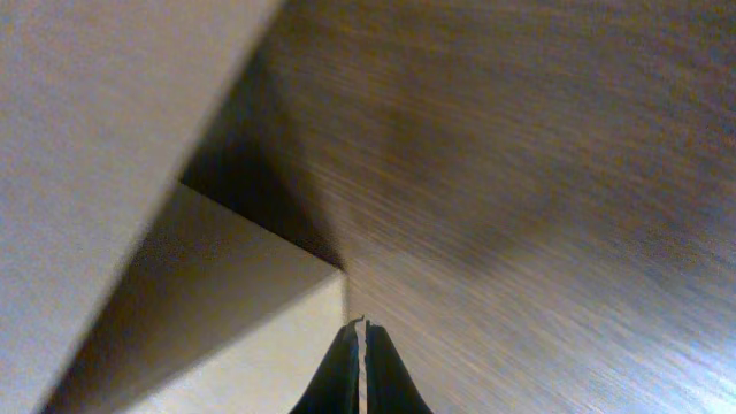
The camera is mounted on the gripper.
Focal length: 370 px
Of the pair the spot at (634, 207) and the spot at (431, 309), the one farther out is the spot at (431, 309).
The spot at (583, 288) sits 0.081 m from the camera.
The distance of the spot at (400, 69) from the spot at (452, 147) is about 0.023 m.
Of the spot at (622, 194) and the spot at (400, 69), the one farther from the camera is the spot at (400, 69).
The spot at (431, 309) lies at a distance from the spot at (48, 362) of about 0.097 m.
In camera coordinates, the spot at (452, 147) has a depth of 0.091 m.
